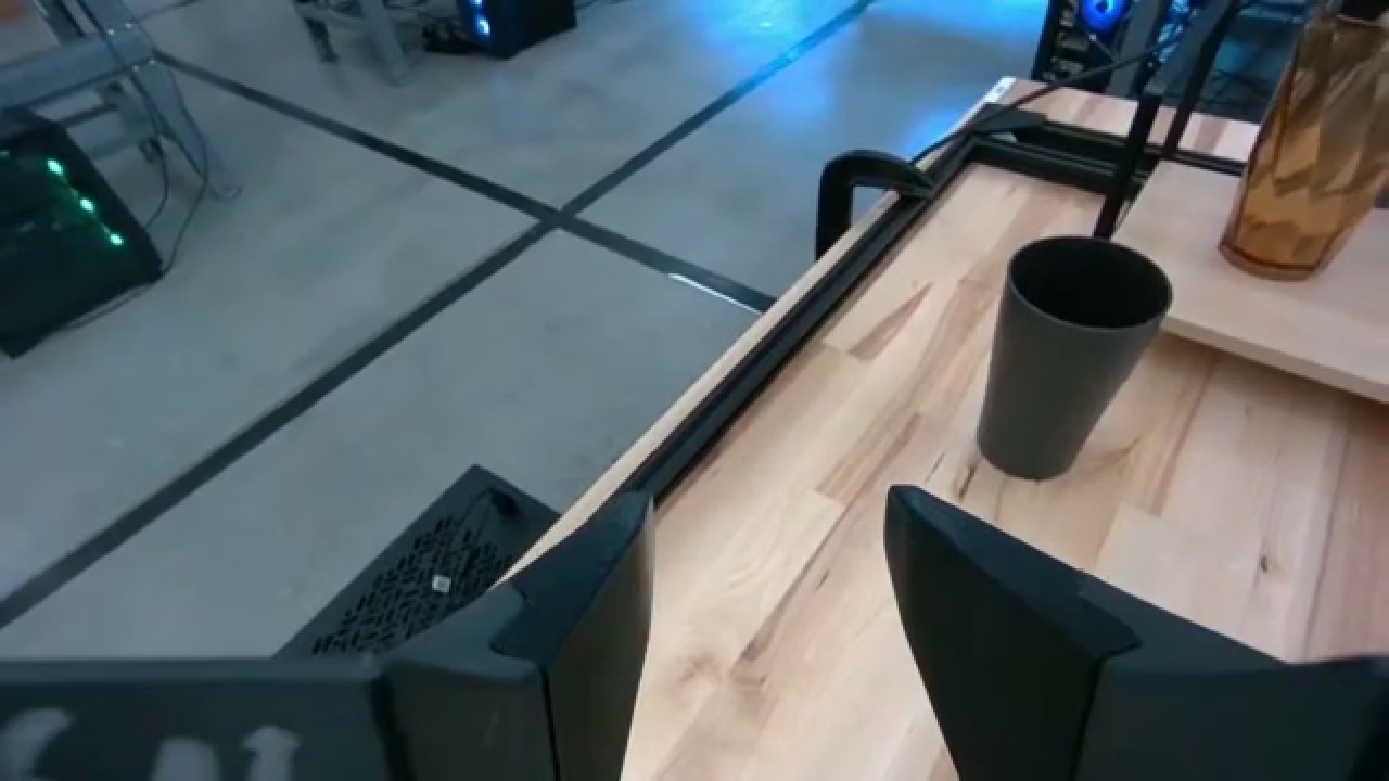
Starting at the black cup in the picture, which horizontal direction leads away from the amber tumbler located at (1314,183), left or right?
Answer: left
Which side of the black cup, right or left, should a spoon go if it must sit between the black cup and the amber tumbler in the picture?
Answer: right
